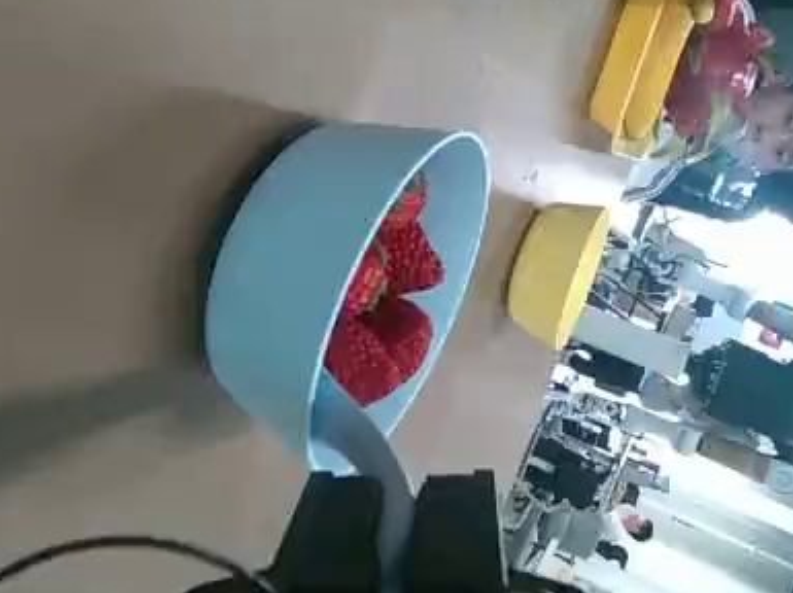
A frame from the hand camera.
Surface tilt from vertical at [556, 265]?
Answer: 15 degrees
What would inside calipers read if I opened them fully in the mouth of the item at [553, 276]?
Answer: 109 mm
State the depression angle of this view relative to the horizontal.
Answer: 19 degrees
